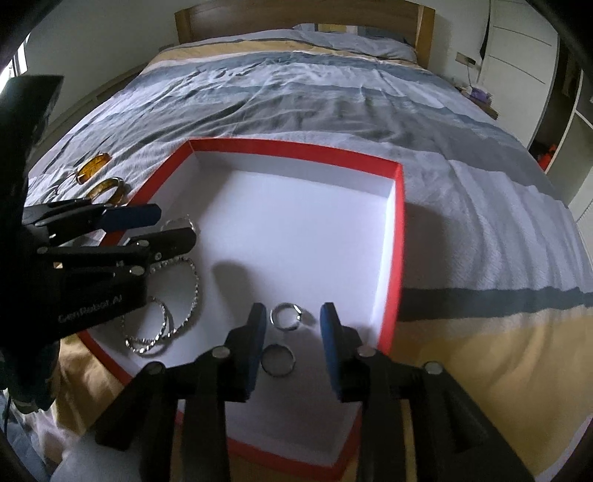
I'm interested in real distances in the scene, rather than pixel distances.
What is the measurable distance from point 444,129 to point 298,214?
1.047 ft

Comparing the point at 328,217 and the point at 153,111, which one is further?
the point at 153,111

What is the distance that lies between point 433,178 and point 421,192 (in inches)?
1.38

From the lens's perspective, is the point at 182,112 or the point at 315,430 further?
the point at 182,112

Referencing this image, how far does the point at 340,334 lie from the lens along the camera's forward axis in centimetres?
9.1

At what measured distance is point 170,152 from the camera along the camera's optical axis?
0.250m

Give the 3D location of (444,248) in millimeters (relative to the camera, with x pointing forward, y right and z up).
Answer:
(153, 120, 0)

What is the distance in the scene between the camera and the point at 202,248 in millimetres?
167

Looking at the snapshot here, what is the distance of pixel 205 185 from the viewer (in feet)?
0.672

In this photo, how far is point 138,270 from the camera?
0.286 ft

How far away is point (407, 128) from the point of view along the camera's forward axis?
265mm

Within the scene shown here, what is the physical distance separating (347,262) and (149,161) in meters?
0.279

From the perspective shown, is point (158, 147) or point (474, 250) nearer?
point (474, 250)

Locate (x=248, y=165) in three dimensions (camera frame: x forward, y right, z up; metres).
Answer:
(0.206, -0.043, 0.081)

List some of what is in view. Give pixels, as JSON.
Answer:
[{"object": "plain metal ring", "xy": [284, 316]}]

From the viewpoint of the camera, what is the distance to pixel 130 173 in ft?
0.765

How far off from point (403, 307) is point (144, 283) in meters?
0.149

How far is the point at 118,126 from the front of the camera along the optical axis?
0.363 m
